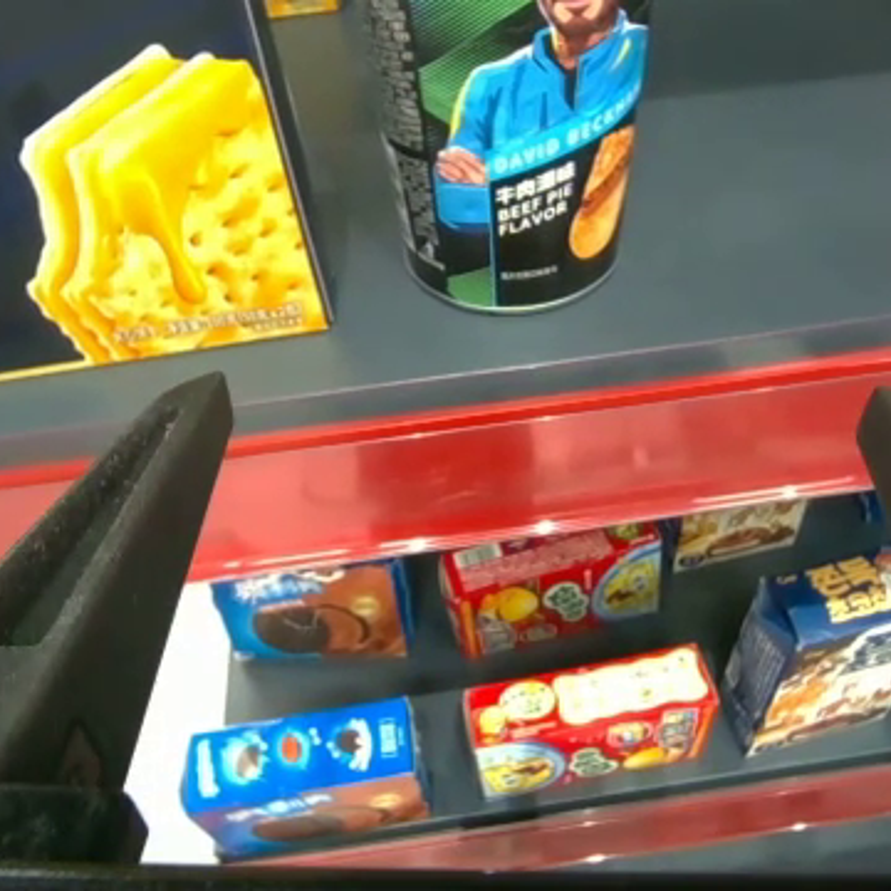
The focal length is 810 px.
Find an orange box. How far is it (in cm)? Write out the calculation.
Position in the image: (587, 721)
Edge pixels: (473, 745), (715, 696)
Size in the image = sqrt((715 - 473)^2 + (745 - 696)^2) = 247 px
Real size ≈ 14.2 cm
Depth = focal length * real size / size in the image = 810 * 14.2 / 247 = 46.6 cm
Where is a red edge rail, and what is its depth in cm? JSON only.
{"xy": [412, 483], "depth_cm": 21.5}
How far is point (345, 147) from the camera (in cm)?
28.6
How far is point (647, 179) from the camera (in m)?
0.266
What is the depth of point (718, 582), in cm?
59.3
